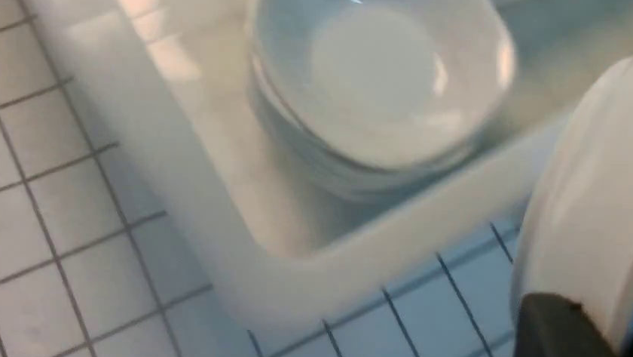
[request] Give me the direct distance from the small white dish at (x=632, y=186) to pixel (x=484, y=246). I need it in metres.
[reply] 0.317 m
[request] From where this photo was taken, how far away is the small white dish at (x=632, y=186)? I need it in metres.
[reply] 0.100 m
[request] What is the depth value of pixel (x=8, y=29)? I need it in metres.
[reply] 0.412 m
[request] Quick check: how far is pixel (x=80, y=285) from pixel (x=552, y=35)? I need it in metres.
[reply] 0.339 m
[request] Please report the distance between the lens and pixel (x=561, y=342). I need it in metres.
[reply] 0.091 m
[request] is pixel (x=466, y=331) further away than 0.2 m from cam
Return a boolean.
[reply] True
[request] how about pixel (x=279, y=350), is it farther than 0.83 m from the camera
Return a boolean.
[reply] False
